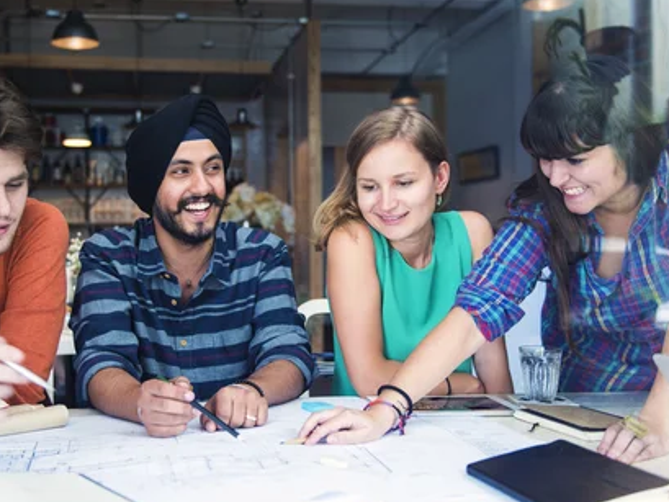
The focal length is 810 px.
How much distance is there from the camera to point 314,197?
580cm

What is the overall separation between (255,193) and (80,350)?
1834mm

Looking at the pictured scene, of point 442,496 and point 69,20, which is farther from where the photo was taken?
point 69,20

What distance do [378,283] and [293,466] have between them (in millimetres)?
803

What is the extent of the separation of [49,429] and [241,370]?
54 cm

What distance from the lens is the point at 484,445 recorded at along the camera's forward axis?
115 cm

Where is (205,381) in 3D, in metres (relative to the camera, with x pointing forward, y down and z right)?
(1.69, 0.28, -0.27)

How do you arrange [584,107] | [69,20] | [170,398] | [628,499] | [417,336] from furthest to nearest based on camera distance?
[69,20] > [417,336] > [584,107] > [170,398] > [628,499]

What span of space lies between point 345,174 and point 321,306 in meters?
0.60

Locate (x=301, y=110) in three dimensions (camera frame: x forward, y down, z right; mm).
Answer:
(6217, -1085, -254)

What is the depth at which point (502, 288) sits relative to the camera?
4.86ft

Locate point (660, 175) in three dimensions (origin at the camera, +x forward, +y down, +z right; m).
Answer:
(1.46, -0.13, 0.57)

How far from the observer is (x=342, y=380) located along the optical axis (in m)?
1.77

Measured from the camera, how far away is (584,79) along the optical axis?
1.49 metres

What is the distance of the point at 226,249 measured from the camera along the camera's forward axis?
1.75 m

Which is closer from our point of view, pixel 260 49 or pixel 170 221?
pixel 170 221

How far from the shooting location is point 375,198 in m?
1.78

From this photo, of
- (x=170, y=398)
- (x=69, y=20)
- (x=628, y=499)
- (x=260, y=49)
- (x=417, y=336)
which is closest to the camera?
(x=628, y=499)

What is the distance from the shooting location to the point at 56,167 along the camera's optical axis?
7.78 meters

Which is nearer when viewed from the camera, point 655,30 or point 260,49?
point 655,30

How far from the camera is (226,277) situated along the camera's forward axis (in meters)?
1.72

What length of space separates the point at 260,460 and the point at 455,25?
20.6 feet

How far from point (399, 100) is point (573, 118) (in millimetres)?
5751
